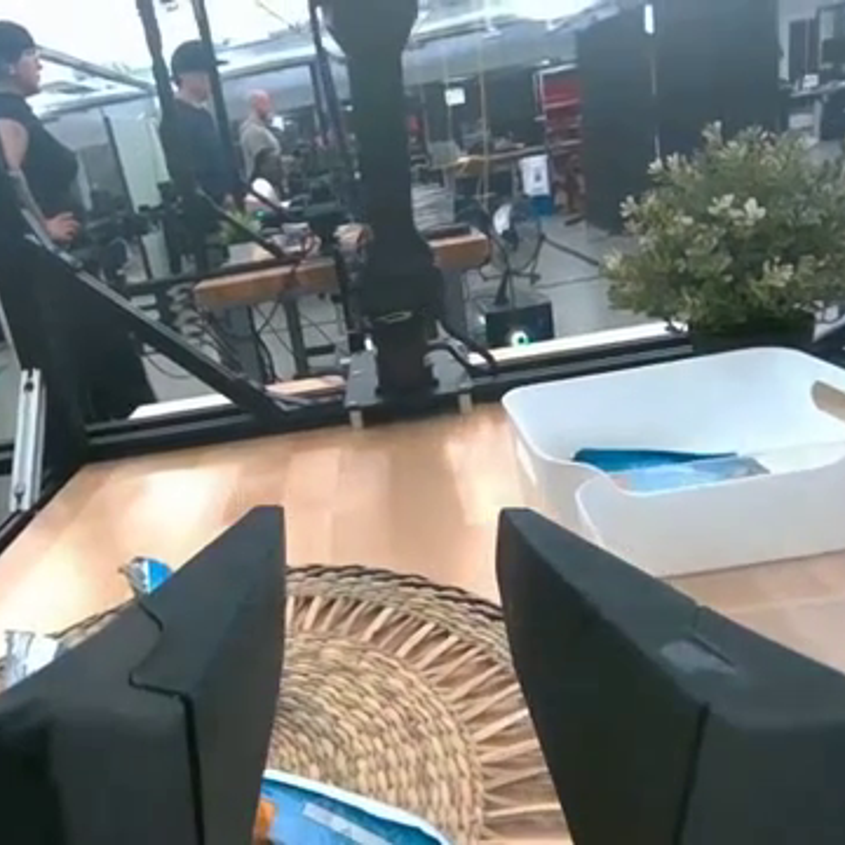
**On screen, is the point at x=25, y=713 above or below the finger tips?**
Below.

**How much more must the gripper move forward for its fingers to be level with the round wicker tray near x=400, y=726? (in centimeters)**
17.8 cm.

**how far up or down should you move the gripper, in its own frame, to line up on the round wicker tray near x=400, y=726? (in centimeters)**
19.6 cm down.

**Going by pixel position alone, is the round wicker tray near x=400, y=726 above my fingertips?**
No.

